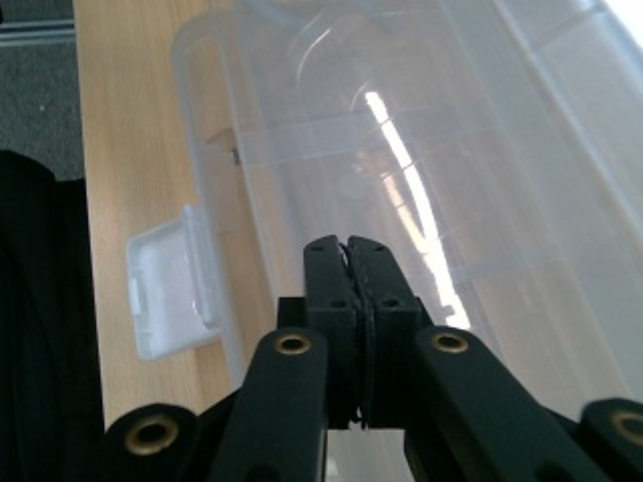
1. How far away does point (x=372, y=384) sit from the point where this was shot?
81 millimetres.
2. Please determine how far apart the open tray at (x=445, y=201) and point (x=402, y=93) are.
77 millimetres.
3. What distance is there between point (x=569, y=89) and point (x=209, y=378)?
295 millimetres.
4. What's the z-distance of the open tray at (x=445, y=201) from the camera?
279 millimetres.
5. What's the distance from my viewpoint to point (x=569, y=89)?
283 millimetres.
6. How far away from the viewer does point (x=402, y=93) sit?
289 millimetres.
